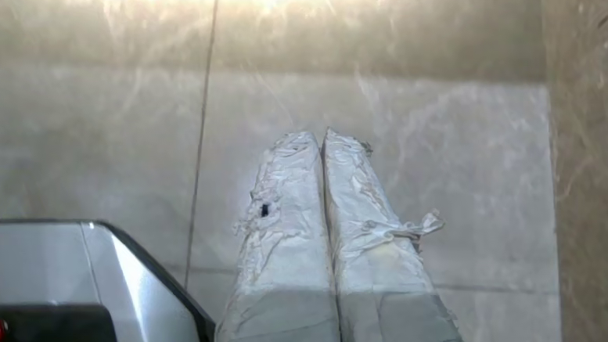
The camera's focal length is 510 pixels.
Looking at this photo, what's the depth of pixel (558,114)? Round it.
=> Approximately 80 centimetres.
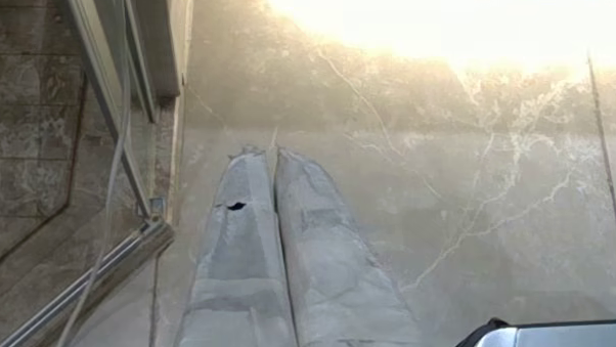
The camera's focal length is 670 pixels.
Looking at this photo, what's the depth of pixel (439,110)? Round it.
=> Approximately 93 centimetres.
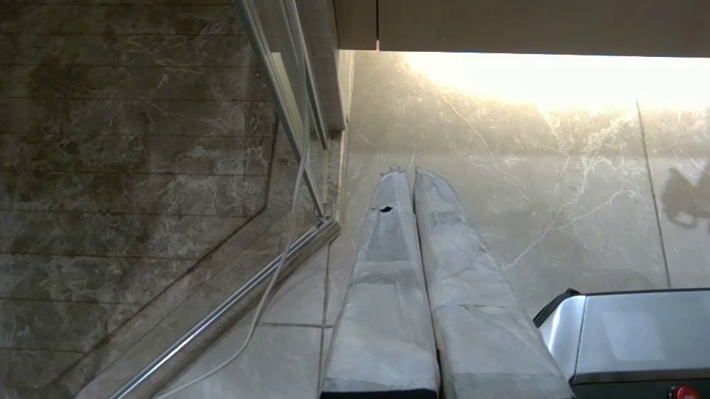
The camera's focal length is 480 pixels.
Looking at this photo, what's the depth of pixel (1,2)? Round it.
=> Approximately 103 centimetres.
